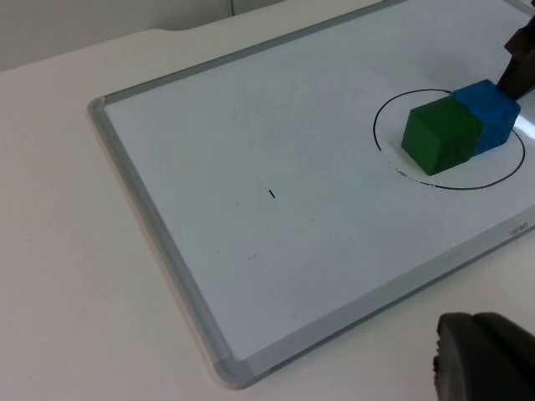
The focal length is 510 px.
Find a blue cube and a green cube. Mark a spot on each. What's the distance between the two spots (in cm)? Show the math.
Blue cube: at (493, 108), depth ~ 50.1 cm
Green cube: at (443, 131), depth ~ 48.4 cm
Offset across the image ~ 5.9 cm
Depth offset = 50.1 - 48.4 = 1.7 cm
Total distance = sqrt(offset across the image**2 + depth offset**2) = sqrt(5.9**2 + 1.7**2) = 6.1 cm
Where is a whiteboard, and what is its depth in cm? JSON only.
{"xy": [294, 220], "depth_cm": 48.6}
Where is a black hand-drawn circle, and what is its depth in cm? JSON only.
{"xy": [405, 93], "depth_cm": 60.2}
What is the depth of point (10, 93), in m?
0.636
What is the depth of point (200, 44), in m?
0.693
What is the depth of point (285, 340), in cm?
40.8
